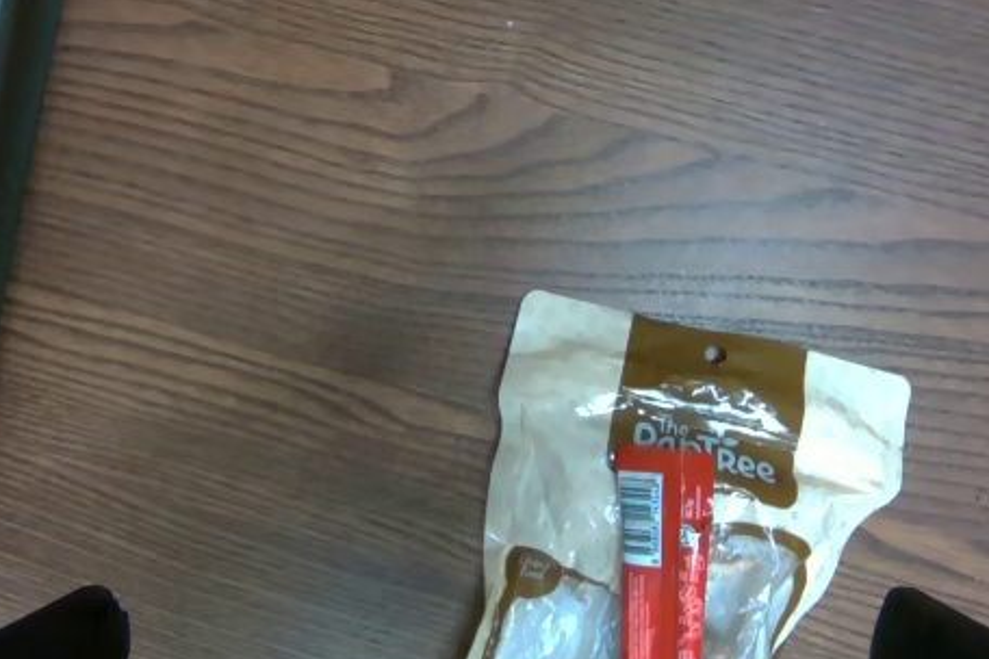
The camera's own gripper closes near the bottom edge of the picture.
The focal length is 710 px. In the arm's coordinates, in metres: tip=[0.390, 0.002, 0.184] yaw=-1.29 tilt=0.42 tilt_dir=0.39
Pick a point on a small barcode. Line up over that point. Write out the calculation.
Small barcode: at (638, 484)
Going straight down, the gripper lands at: (506, 447)
Gap right in the image ≈ 0.047 m
Gap up in the image ≈ -0.009 m
Image right, in the arm's axes = (cos(yaw), sin(yaw)) = (cos(-1.29), sin(-1.29)) = (0.277, -0.961)
Image up, in the arm's axes = (-sin(yaw), cos(yaw)) = (0.961, 0.277)
Move = gap right * image right + gap up * image up = 0.047 * (0.277, -0.961) + (-0.009) * (0.961, 0.277) = (0.004, -0.048) m
New position = tip + move = (0.390, 0.002) + (0.004, -0.048) = (0.394, -0.046) m
Length of the move = sqrt(0.004^2 + (-0.048)^2) = 0.048 m
Lined up to begin with (within 0.02 m)? 0.048 >= 0.02, so no
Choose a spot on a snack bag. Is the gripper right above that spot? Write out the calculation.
Snack bag: at (623, 380)
Going straight down, the gripper lands at: (506, 447)
Gap right in the image ≈ 0.044 m
Gap up in the image ≈ 0.027 m
Image right, in the arm's axes = (cos(yaw), sin(yaw)) = (cos(-1.29), sin(-1.29)) = (0.277, -0.961)
Image up, in the arm's axes = (-sin(yaw), cos(yaw)) = (0.961, 0.277)
Move = gap right * image right + gap up * image up = 0.044 * (0.277, -0.961) + 0.027 * (0.961, 0.277) = (0.038, -0.035) m
New position = tip + move = (0.390, 0.002) + (0.038, -0.035) = (0.428, -0.033) m
Length of the move = sqrt(0.038^2 + (-0.035)^2) = 0.052 m
Lined up (within 0.02 m)? 0.052 >= 0.02, so no
